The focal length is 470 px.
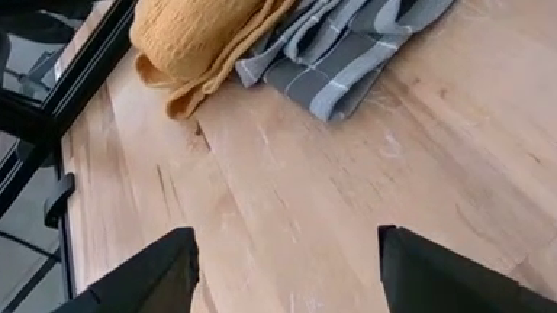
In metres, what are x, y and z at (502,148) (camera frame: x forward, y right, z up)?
(0.212, 0.097, 0.003)

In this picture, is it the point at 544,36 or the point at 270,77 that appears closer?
the point at 544,36

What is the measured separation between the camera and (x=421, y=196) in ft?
0.748

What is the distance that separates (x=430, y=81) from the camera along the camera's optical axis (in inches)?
9.85

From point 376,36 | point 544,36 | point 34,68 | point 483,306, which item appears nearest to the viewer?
point 483,306

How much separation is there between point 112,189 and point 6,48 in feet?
8.538

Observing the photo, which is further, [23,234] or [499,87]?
[23,234]

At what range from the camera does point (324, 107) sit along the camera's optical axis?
10.64 inches

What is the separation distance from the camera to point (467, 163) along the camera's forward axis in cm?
22.0

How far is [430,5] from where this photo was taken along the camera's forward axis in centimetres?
26.2

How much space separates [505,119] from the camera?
216mm

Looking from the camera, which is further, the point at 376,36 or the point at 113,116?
the point at 113,116

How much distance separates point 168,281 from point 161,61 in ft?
0.908

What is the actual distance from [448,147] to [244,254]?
133 millimetres

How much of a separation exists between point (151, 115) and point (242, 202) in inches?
6.75

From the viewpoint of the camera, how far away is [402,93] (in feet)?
0.846

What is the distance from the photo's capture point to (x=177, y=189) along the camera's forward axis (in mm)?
360

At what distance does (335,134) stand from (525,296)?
0.684 ft

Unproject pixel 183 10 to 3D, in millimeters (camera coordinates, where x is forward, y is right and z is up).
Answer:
(320, -65, 99)

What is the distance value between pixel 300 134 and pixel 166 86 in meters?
0.136

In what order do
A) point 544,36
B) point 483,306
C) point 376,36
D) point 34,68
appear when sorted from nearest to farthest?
1. point 483,306
2. point 544,36
3. point 376,36
4. point 34,68

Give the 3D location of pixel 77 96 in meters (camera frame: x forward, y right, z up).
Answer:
(0.539, -0.236, 0.070)

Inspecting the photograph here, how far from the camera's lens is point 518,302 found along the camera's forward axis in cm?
6.9
